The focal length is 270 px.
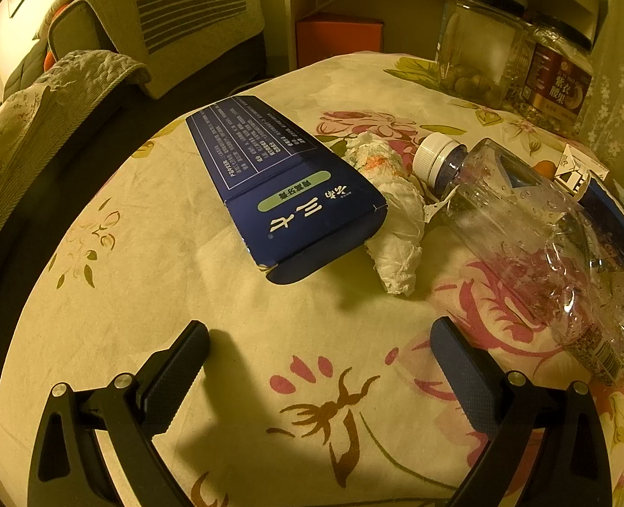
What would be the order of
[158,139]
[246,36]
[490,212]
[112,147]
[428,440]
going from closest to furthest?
1. [428,440]
2. [490,212]
3. [158,139]
4. [112,147]
5. [246,36]

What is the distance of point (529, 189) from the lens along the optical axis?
0.304ft

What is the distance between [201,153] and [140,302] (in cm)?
8.7

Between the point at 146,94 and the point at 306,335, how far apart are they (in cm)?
56.3

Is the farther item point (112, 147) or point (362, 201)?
point (112, 147)

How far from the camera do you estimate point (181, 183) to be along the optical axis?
0.172m

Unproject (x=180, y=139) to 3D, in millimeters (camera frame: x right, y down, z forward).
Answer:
(-123, -104, 212)

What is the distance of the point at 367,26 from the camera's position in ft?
1.837

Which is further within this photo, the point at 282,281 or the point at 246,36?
the point at 246,36

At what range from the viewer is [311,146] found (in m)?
0.122

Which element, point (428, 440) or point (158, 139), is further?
point (158, 139)

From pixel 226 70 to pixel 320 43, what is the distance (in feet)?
0.999

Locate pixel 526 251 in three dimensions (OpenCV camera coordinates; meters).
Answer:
(0.095, 0.000, 0.092)

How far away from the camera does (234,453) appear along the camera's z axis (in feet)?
0.267

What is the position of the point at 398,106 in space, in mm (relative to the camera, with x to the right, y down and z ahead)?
(88, -151, 238)

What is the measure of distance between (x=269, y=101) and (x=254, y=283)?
23.6 centimetres

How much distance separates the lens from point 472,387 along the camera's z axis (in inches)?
2.79

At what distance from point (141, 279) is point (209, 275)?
4.3 cm

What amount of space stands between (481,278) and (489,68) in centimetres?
31.6

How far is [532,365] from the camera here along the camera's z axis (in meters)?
0.091

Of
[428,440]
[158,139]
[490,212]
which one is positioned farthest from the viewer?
[158,139]

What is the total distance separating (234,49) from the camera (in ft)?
2.207

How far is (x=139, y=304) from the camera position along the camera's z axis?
0.393 feet
